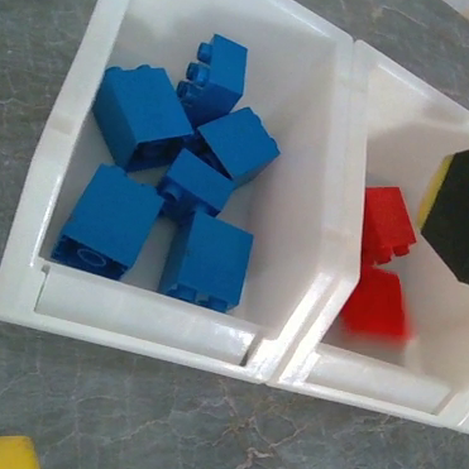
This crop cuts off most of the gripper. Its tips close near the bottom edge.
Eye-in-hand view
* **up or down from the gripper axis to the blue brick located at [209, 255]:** down
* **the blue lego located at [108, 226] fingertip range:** 14.7 centimeters
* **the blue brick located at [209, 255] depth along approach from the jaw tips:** 14.2 centimeters
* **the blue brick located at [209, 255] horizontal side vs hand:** left
